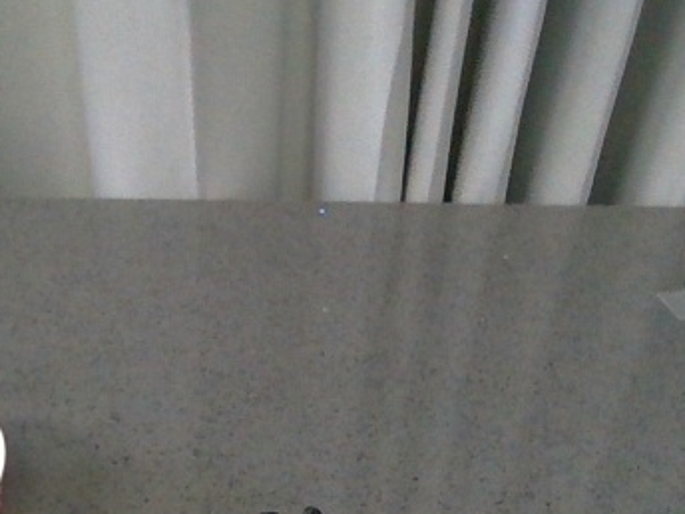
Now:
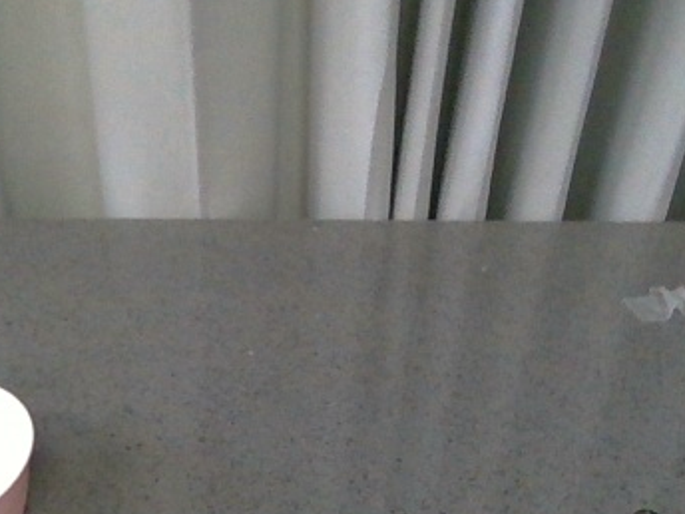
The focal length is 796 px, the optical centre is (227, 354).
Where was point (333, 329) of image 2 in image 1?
[342, 326]
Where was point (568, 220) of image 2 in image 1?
[595, 204]
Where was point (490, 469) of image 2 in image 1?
[518, 490]
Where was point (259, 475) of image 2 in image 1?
[261, 495]
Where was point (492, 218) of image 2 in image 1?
[513, 200]
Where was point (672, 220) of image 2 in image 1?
out of view
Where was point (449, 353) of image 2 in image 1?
[468, 354]
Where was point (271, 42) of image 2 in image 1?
[277, 7]
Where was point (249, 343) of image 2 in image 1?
[250, 341]
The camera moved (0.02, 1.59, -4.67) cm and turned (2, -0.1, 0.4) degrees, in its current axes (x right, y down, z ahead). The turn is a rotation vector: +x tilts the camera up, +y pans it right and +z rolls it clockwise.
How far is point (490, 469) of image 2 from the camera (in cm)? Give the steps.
Same point in image 1: (518, 490)
Lens distortion: small
With the camera's turn undone = (518, 490) rotated by (-2, 0.1, -0.4) degrees = (523, 517)
Disparity in y = 517 - 469 = 48 px
Pixels from centre = 517 - 354 = 163 px
Depth = (focal length * move down - pixels from centre * move ahead) / disparity = (796 * 1.59 - 163 * (-4.67)) / 48 = (1265.64 - (-761.21)) / 48 = 2026.85 / 48 = 42.2 cm
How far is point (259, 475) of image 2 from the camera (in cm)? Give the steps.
Same point in image 1: (261, 495)
Lens distortion: small
With the camera's turn undone = (261, 495) rotated by (-2, 0.1, -0.4) degrees = (264, 524)
Disparity in y = 524 - 475 = 49 px
Pixels from centre = 524 - 354 = 170 px
Depth = (focal length * move down - pixels from centre * move ahead) / disparity = (796 * 1.59 - 170 * (-4.67)) / 49 = (1265.64 - (-793.9)) / 49 = 2059.54 / 49 = 42.0 cm
